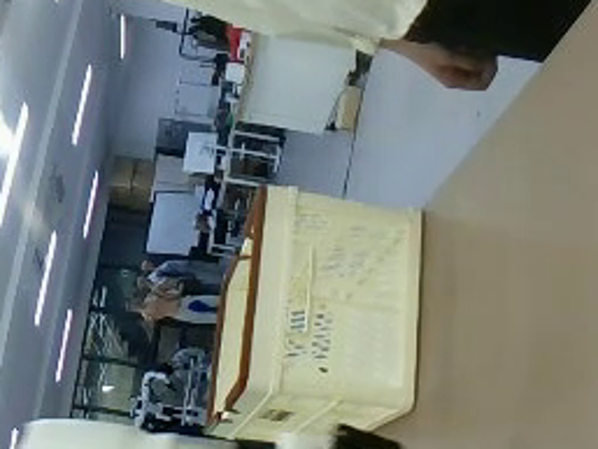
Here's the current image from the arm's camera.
The z-distance from the camera to point <271, 410> is 39.5 inches.
The additional distance from the camera to point <250, 159>, beyond point <361, 229>, is 161.3 inches.
Point <331, 338> appears at a camera distance of 36.8 inches.
